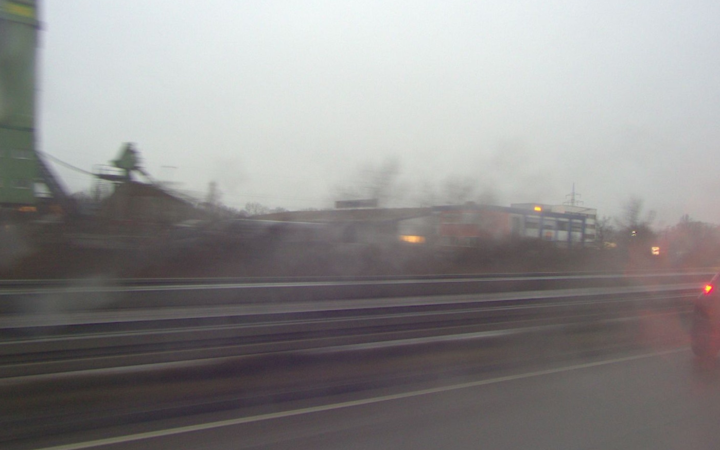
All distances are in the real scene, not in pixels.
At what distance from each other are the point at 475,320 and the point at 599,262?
102 feet

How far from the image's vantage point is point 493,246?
36.2 metres

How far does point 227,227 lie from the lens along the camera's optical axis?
25.6 metres

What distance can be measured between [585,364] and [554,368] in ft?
1.35

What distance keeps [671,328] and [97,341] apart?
5848 mm

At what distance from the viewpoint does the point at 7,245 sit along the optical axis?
1656cm

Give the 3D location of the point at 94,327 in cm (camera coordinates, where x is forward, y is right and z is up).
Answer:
(540, -291, -108)

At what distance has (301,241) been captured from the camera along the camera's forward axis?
78.9 feet

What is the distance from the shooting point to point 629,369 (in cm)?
670

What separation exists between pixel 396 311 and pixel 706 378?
3.84 m

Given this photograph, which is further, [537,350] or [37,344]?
[537,350]

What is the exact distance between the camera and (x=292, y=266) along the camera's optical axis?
74.8ft

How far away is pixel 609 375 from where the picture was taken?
6728 millimetres

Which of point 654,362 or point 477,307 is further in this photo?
point 477,307

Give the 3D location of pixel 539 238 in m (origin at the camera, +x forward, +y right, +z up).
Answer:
(37.33, 12.95, -0.99)

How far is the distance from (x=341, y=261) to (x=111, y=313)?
17.7 meters

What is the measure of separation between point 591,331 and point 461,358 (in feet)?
11.0

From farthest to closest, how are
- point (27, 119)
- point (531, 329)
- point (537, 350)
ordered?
point (27, 119) → point (531, 329) → point (537, 350)

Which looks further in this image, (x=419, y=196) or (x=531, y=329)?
(x=419, y=196)

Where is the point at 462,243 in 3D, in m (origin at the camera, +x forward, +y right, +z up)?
(34.36, 6.89, -1.20)

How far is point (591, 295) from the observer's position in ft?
32.9

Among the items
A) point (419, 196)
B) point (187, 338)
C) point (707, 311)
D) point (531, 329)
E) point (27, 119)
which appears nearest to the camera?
point (187, 338)

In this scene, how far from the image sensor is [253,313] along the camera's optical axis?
21.0ft
